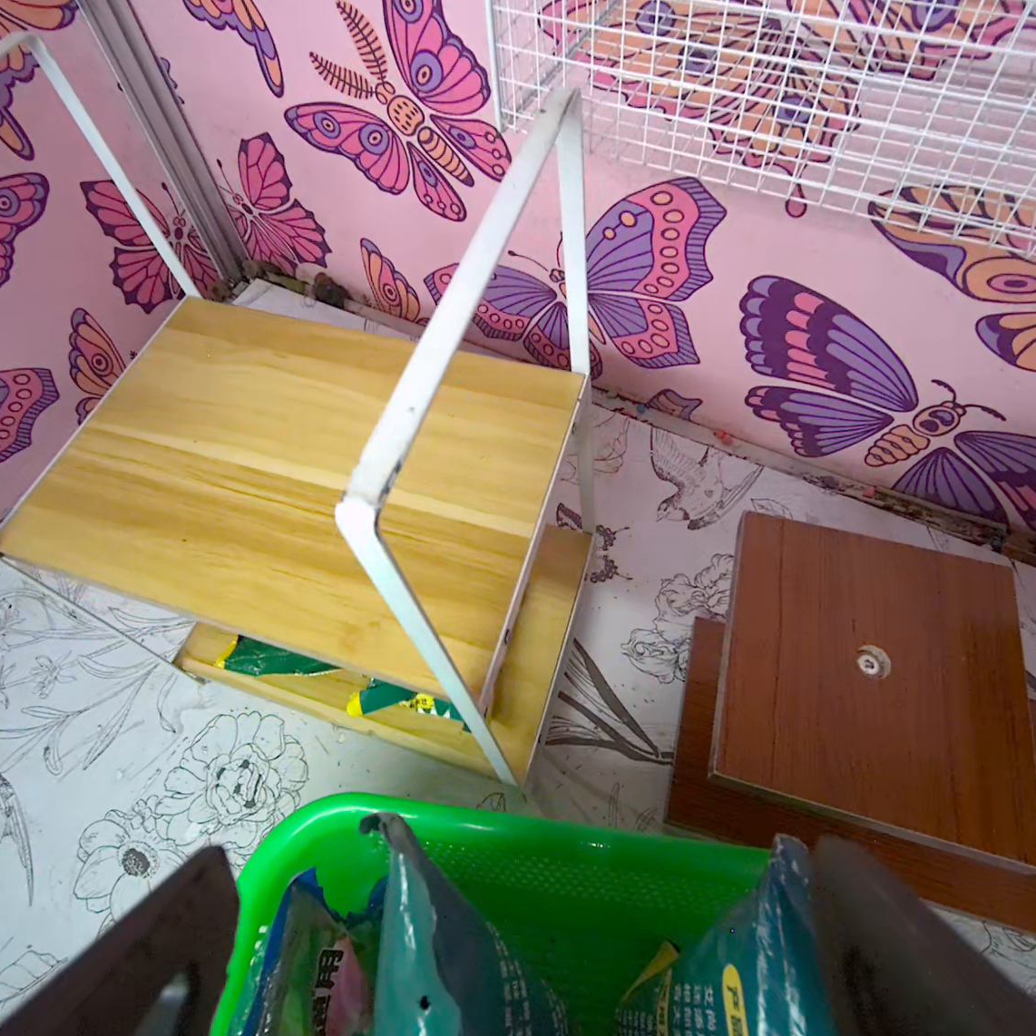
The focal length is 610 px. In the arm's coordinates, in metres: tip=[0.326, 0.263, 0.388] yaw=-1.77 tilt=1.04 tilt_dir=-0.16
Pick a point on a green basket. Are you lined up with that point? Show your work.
Green basket: at (585, 894)
Where the gripper would land if lowered vertically: (559, 943)
Gap right in the picture: about 0.017 m
Gap up in the picture: about 0.024 m
Picture right, in the arm's axes = (cos(yaw), sin(yaw)) = (cos(-1.77), sin(-1.77)) = (-0.198, -0.980)
Picture up, in the arm's axes = (-sin(yaw), cos(yaw)) = (0.980, -0.198)
Move = gap right * picture right + gap up * picture up = 0.017 * (-0.198, -0.980) + 0.024 * (0.980, -0.198) = (0.020, -0.021) m
Goal = tip + move = (0.326, 0.263) + (0.020, -0.021) = (0.346, 0.242) m
Distance to move = sqrt(0.020^2 + (-0.021)^2) = 0.029 m
Lined up (within 0.02 m)? 0.029 >= 0.02, so no
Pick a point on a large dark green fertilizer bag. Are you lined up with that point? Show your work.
Large dark green fertilizer bag: at (471, 1018)
Where the gripper would land if lowered vertically: (559, 943)
Gap right in the picture: about -0.019 m
Gap up in the picture: about -0.020 m
Picture right, in the arm's axes = (cos(yaw), sin(yaw)) = (cos(-1.77), sin(-1.77)) = (-0.198, -0.980)
Picture up, in the arm's axes = (-sin(yaw), cos(yaw)) = (0.980, -0.198)
Move = gap right * picture right + gap up * picture up = -0.019 * (-0.198, -0.980) + (-0.020) * (0.980, -0.198) = (-0.016, 0.023) m
Goal = tip + move = (0.326, 0.263) + (-0.016, 0.023) = (0.310, 0.286) m
Distance to move = sqrt((-0.016)^2 + 0.023^2) = 0.028 m
Lined up (within 0.02 m)? 0.028 >= 0.02, so no
